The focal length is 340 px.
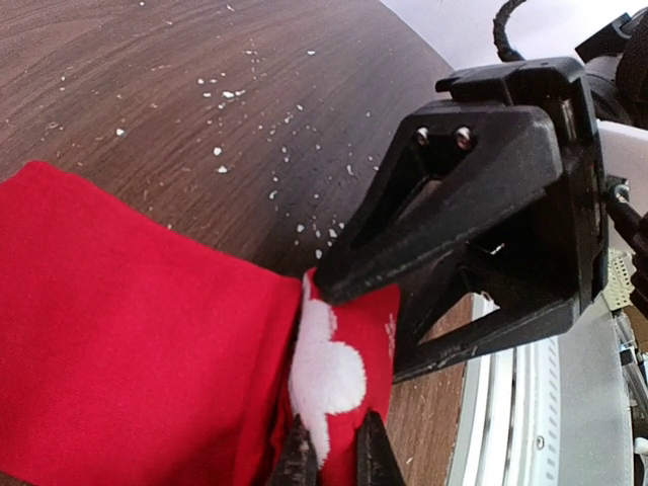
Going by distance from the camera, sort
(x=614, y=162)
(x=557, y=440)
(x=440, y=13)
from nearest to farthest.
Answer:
1. (x=614, y=162)
2. (x=557, y=440)
3. (x=440, y=13)

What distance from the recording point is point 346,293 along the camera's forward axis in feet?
0.31

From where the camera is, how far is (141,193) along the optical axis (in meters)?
0.10

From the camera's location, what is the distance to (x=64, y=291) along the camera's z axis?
2.75 inches

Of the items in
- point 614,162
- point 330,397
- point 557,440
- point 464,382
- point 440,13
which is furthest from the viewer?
point 440,13

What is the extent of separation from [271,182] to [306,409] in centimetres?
9.6

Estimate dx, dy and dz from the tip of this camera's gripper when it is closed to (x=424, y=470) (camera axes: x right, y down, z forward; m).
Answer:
(0.039, 0.042, 0.031)

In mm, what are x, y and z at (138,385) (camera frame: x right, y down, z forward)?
(-51, 35, 74)

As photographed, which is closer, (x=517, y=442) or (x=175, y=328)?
(x=175, y=328)

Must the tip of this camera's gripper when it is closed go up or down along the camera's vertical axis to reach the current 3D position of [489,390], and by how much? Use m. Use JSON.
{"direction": "down", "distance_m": 0.028}

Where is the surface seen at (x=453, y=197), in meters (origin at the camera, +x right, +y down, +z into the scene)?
(0.030, -0.014, 0.082)

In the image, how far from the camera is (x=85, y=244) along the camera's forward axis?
0.253 ft

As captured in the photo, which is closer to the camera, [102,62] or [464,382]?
[102,62]

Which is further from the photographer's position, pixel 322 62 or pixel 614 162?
pixel 322 62

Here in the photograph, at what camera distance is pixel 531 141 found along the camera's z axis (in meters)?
0.07

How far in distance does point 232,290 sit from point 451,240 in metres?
0.07

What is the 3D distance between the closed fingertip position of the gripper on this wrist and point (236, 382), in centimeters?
3.3

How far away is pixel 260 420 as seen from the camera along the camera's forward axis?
90mm

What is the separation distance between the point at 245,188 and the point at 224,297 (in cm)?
5.2

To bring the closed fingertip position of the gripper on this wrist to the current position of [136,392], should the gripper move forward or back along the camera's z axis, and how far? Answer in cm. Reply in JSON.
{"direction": "back", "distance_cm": 2.0}

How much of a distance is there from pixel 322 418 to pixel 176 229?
77mm

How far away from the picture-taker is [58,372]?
0.06 meters

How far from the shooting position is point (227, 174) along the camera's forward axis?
0.13m

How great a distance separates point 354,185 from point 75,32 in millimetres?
167

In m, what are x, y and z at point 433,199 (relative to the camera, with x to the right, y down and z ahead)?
(0.026, -0.014, 0.086)

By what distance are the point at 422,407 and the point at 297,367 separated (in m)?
0.08

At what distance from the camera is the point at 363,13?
0.35m
